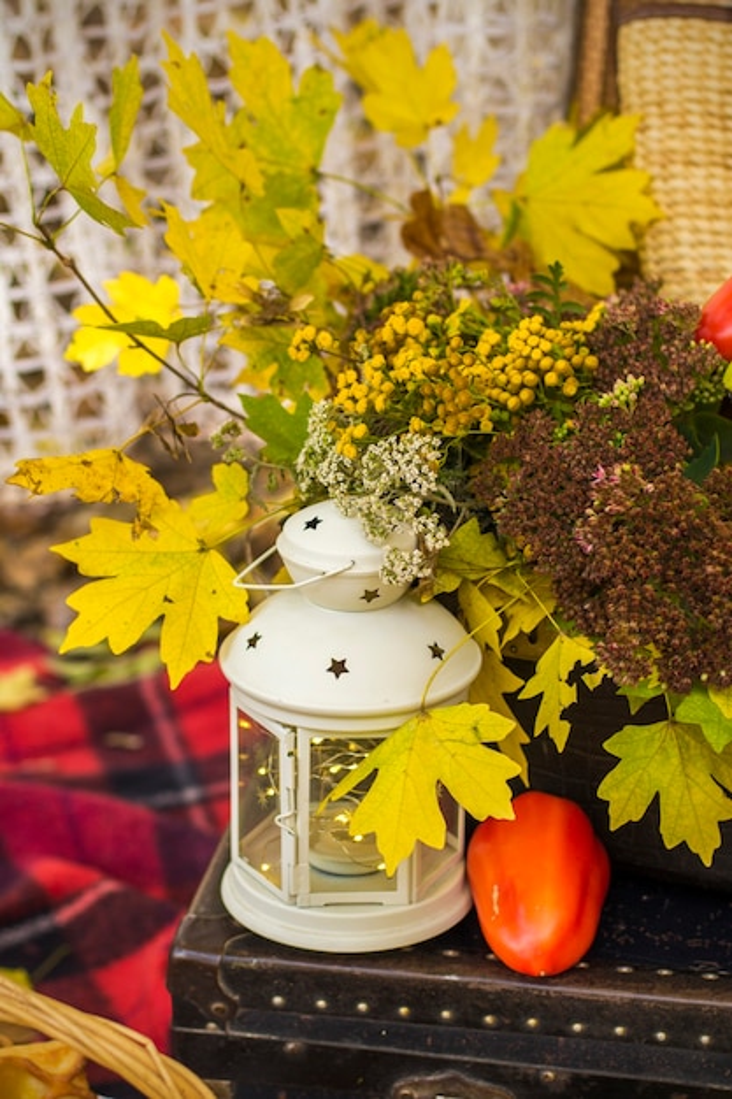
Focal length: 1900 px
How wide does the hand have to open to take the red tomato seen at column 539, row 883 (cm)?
~6.8 centimetres
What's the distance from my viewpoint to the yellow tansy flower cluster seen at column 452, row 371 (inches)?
~35.9 inches
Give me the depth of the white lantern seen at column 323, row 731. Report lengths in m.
~0.908 metres
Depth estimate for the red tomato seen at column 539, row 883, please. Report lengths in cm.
~93.5 centimetres
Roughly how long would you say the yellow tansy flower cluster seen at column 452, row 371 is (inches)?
~5.0 inches
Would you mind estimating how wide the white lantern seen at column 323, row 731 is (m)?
~0.114 metres
